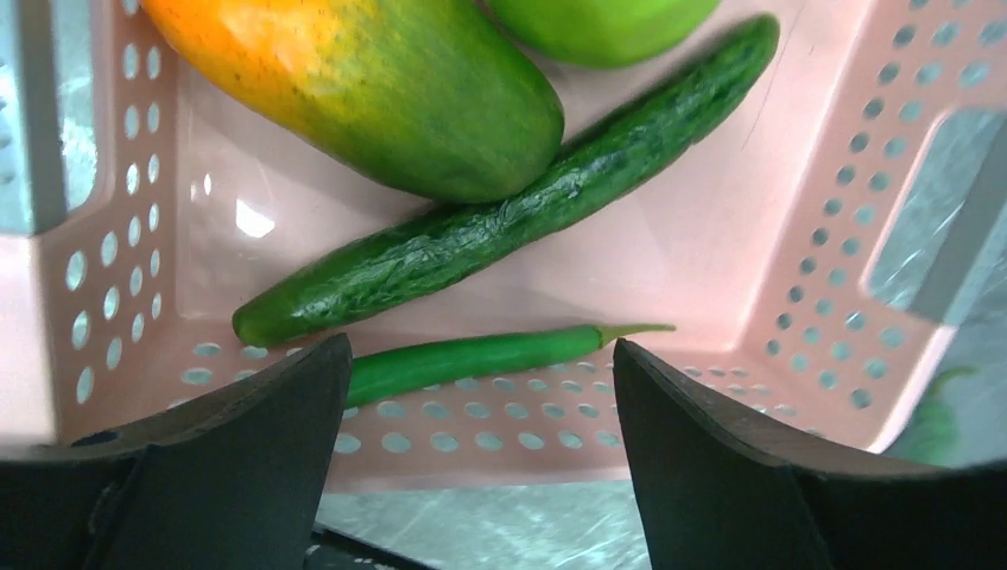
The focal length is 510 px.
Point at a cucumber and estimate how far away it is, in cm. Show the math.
Location: (400, 264)
Opposite edges: (259, 346), (771, 60)
Size in the image = √((771 − 259)² + (346 − 60)²) = 586 px
Real size ≈ 21.7 cm
Depth = focal length × real size / size in the image = 510 × 21.7 / 586 = 18.9 cm
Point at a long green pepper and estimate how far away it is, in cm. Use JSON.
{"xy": [393, 373], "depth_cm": 17.2}
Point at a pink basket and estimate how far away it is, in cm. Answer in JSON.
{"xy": [753, 230], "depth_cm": 25.4}
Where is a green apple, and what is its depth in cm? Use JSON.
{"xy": [589, 32], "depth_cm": 14.8}
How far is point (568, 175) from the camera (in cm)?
18.3
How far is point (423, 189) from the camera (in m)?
0.16
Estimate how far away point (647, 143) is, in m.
0.19
